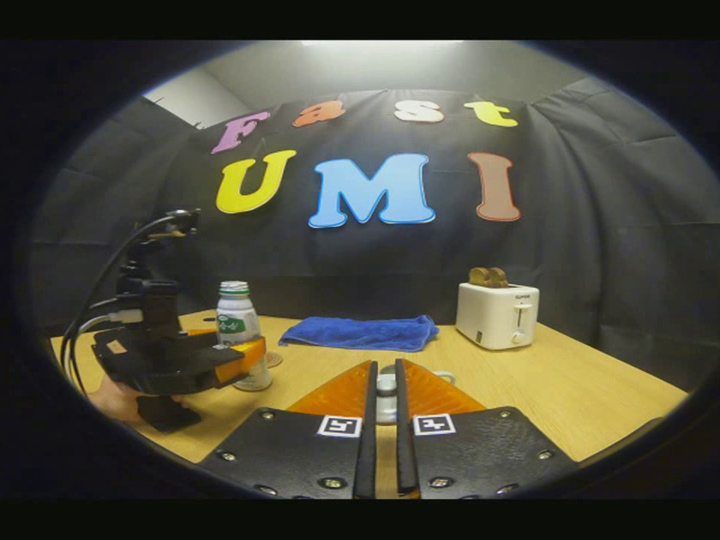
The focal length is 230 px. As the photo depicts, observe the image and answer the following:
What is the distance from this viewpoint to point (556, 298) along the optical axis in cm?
55.9

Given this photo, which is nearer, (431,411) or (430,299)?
(431,411)

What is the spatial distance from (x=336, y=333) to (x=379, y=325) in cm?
11.1

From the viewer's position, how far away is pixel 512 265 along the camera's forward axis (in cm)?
60.3

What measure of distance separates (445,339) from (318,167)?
713 millimetres

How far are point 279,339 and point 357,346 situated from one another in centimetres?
19.4

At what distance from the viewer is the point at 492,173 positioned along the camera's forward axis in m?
0.60

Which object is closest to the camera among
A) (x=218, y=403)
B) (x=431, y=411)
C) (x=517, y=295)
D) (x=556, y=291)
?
(x=431, y=411)

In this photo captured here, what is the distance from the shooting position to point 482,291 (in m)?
0.45

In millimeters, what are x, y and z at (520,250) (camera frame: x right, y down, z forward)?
(521, -85, 596)

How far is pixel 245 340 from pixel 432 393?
0.24 meters

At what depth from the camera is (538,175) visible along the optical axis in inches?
21.84

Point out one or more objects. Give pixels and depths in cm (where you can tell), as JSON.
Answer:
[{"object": "round coaster", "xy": [274, 360], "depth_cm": 38.5}, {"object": "white toaster", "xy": [496, 315], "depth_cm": 40.2}, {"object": "wooden table", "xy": [564, 390]}, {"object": "lid", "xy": [385, 386], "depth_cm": 10.9}, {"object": "blue towel", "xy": [361, 334], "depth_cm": 51.9}]

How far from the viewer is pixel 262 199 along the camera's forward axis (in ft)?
2.29

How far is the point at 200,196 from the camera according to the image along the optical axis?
0.66 m

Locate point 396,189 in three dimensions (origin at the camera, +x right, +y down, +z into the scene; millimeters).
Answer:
(107, -282, 647)

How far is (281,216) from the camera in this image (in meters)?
0.70

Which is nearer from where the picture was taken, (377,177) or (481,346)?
(481,346)
